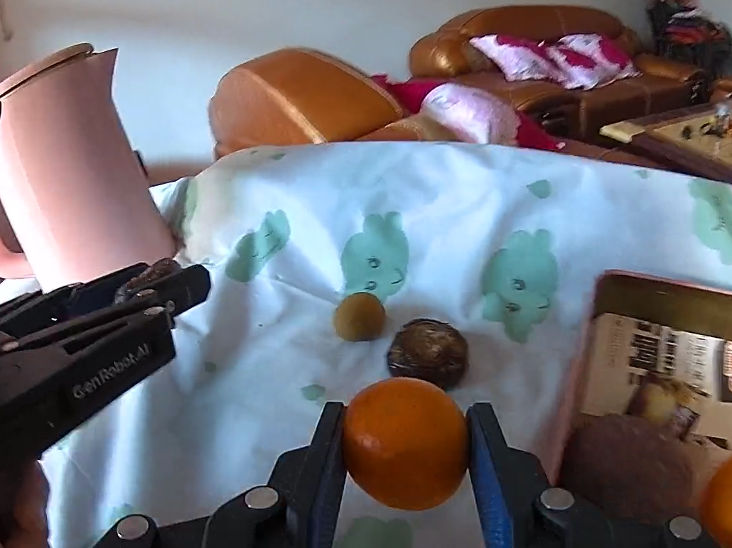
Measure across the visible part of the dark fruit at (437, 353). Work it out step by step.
Real size ≈ 3.9 cm
Edges: (392, 341), (468, 362)
Size in pixels = √((468 − 392)² + (362 − 341)²) = 79 px
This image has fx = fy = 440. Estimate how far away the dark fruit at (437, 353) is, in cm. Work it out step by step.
Distance from the camera = focal length × real size / size in pixels = 440 × 3.9 / 79 = 21.7 cm
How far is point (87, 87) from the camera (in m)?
0.235
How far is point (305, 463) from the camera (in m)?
0.087
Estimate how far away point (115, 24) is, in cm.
144.7
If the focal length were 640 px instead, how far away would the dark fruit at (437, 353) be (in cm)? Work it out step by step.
Distance from the camera = focal length × real size / size in pixels = 640 × 3.9 / 79 = 31.6 cm
